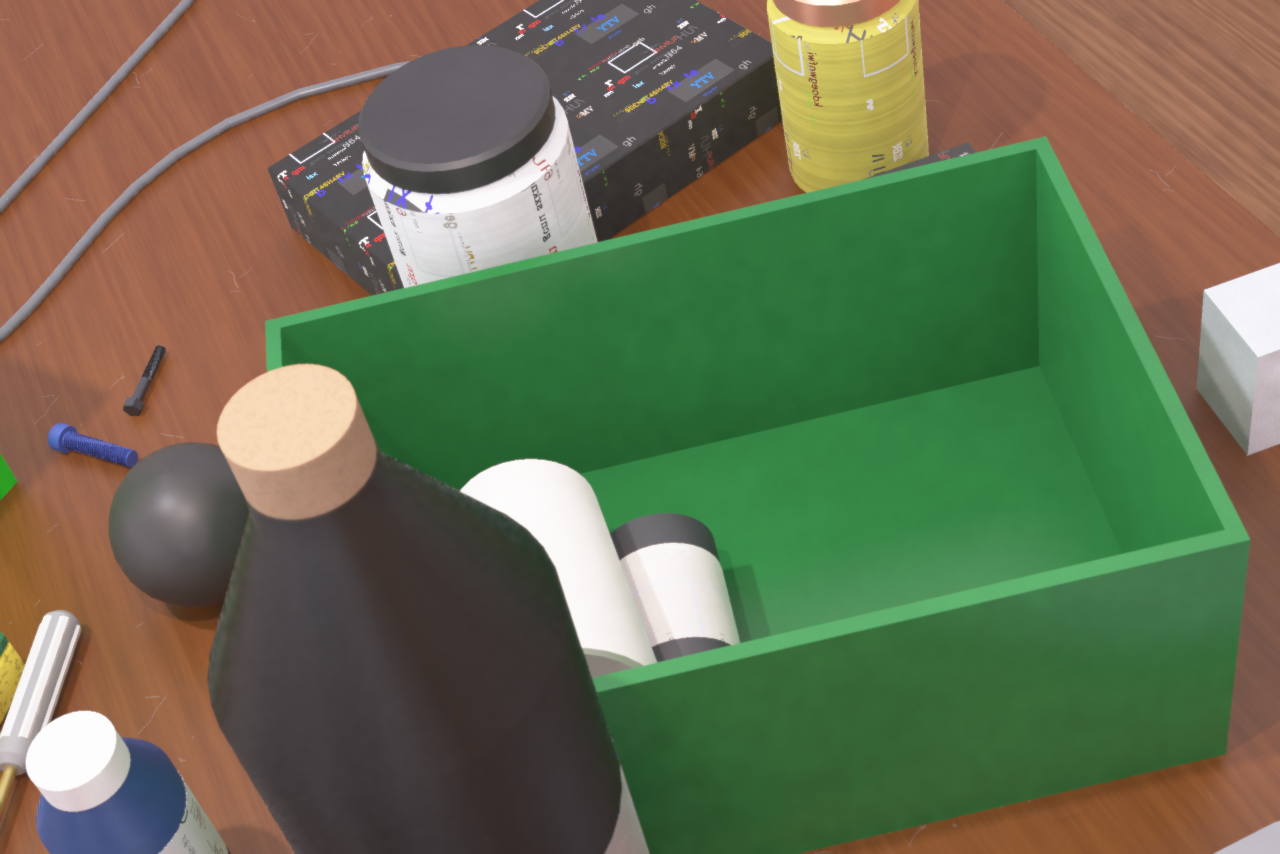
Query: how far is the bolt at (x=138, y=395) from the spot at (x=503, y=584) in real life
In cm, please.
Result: Roughly 47 centimetres.
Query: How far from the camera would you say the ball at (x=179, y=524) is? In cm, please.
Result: That's 73 centimetres.
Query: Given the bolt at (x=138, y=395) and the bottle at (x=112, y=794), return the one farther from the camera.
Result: The bolt is further.
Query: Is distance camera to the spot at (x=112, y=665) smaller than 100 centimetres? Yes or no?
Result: Yes.
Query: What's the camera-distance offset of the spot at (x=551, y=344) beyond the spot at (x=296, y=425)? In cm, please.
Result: Estimated 34 centimetres.
